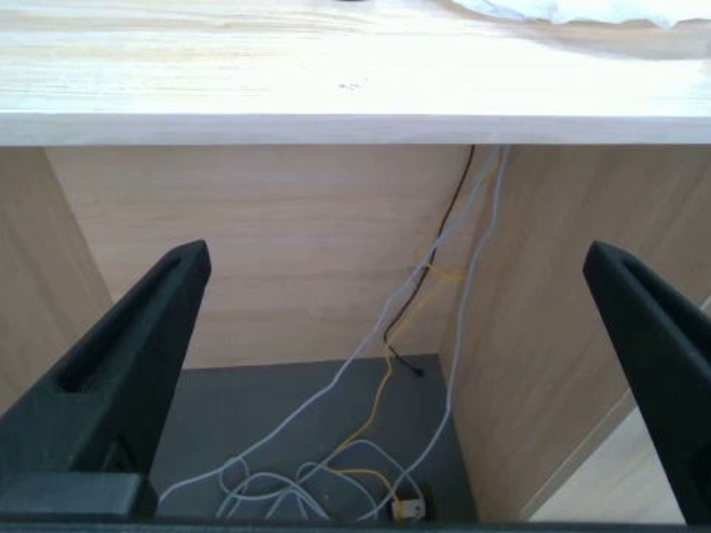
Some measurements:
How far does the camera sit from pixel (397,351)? 1216 millimetres.
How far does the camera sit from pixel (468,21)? 306 millimetres.
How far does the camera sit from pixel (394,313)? 1103 millimetres.
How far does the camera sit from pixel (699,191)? 435 millimetres.
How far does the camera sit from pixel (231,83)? 257 millimetres.
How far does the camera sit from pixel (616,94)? 270 millimetres.
